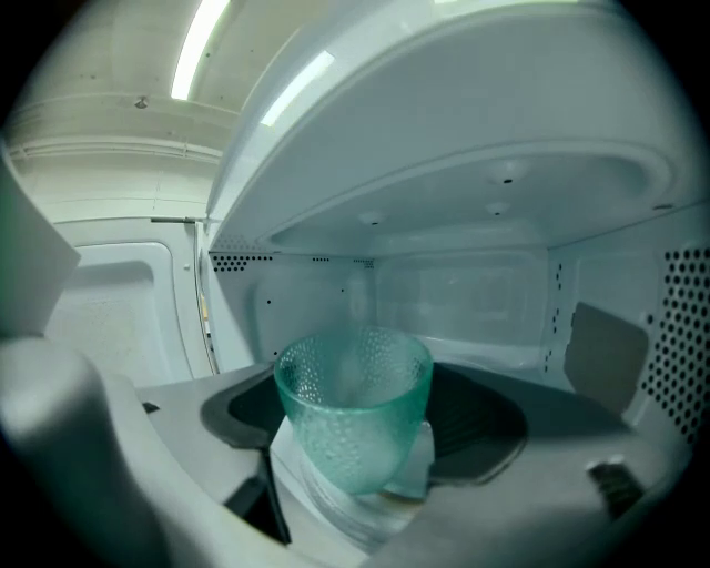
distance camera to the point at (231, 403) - 42 mm
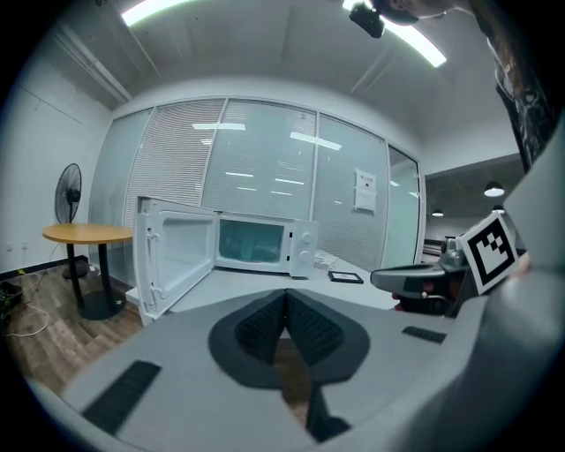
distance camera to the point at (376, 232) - 1463 mm
